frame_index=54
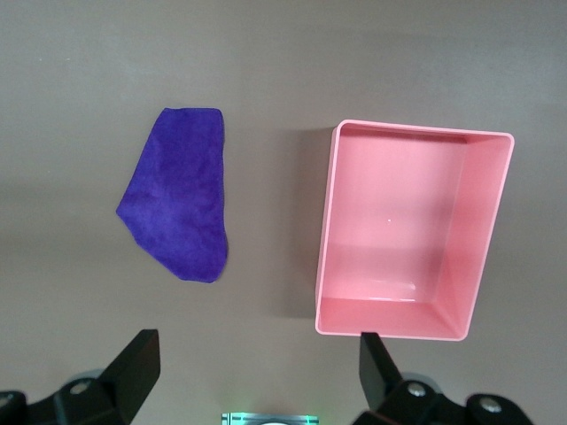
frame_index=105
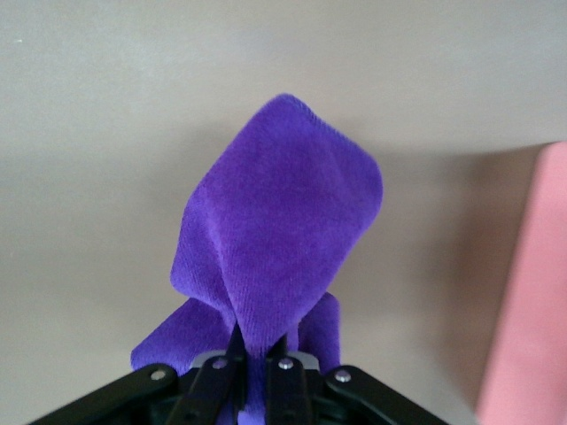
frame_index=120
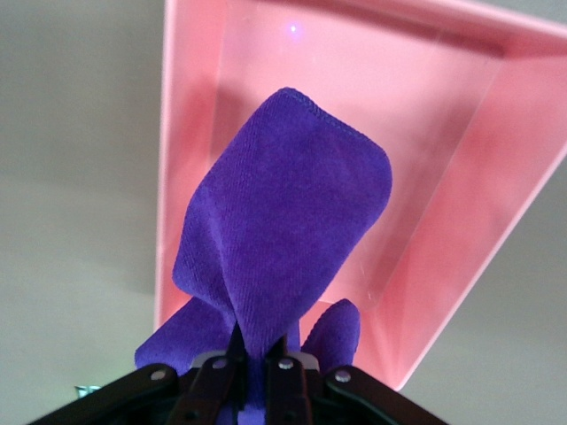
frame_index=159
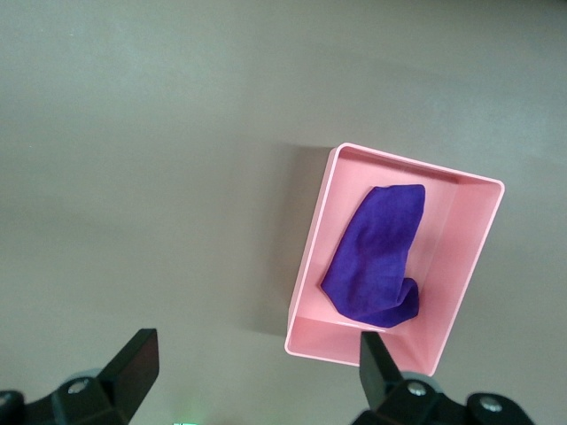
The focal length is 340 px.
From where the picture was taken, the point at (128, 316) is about 23.5 in away.
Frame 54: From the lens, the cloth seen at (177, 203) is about 22.3 in away.
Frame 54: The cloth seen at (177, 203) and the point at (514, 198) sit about 22.3 in from each other.
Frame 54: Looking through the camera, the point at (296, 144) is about 21.6 in away.
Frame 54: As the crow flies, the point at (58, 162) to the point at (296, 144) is 15.2 in.
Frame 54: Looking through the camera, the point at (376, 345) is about 5.2 in away.
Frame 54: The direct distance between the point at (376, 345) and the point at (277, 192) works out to 17.6 in.
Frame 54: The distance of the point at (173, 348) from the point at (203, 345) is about 2.3 in.
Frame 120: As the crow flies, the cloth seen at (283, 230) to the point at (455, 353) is 16.7 in.
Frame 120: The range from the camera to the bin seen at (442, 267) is 11.4 in.
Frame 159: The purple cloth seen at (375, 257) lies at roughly 22.1 in from the camera.
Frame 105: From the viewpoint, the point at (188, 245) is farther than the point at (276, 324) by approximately 0.9 in.
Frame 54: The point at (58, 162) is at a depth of 21.6 in.
